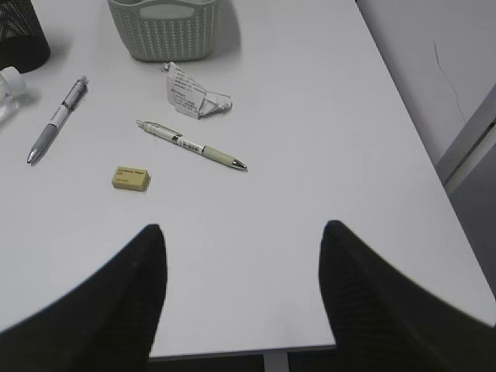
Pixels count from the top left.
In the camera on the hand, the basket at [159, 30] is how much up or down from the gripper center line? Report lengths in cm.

Approximately 3.6 cm up.

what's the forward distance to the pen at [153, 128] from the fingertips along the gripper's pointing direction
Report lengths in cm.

Estimated 33.1 cm.

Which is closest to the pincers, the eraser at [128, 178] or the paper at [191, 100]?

Closest is the eraser.

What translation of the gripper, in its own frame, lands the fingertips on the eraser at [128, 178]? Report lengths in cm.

It's 11.8 cm left, 9.8 cm down and 26.2 cm forward.

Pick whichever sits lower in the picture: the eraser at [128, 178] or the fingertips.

The fingertips are lower in the picture.

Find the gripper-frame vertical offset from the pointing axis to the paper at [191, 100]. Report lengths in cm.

The up/down offset of the paper at [191, 100] from the tool axis, in gripper coordinates, is 3.9 cm down.

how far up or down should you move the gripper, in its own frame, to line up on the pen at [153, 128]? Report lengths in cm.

The TCP, moving up or down in the gripper's frame to center on the pen at [153, 128], needs to go 6.5 cm down.

